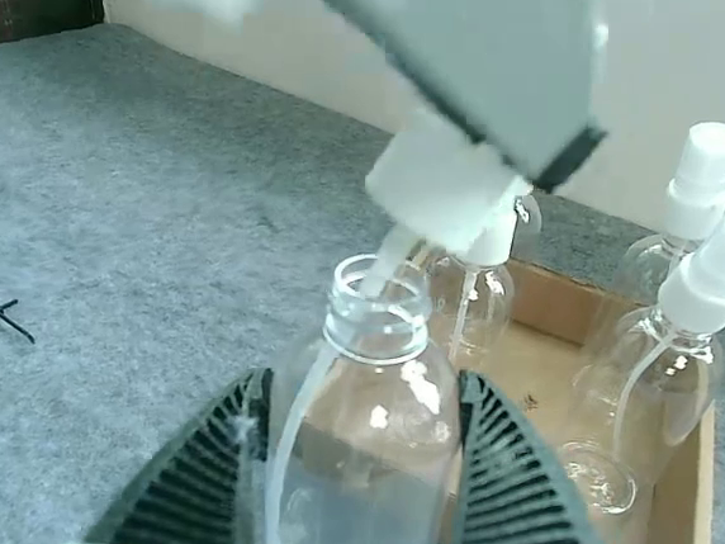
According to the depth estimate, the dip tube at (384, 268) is 0.099 meters from the camera.
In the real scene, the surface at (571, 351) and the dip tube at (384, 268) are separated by 0.255 meters, point to point.
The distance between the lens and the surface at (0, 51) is 0.595 meters.
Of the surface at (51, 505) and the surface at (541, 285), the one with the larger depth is the surface at (541, 285).
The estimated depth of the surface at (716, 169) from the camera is 0.205 meters.
